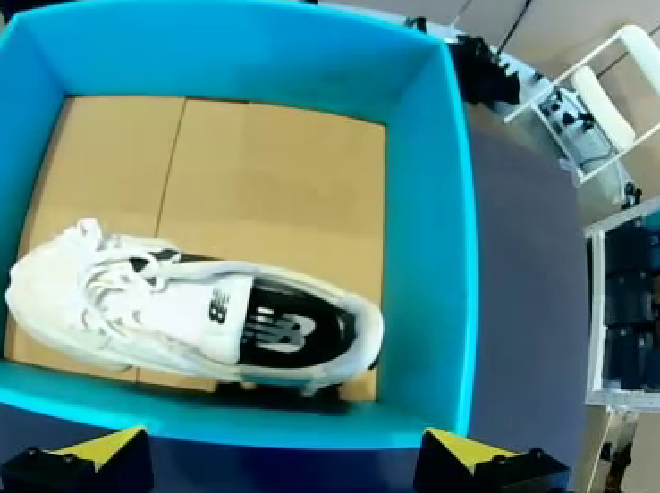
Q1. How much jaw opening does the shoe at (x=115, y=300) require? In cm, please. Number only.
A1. 7.0

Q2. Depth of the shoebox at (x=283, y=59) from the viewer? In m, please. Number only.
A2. 0.282

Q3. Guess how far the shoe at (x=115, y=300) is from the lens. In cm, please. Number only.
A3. 22.5

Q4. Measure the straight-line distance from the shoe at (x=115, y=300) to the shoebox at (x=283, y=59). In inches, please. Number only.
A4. 9.6

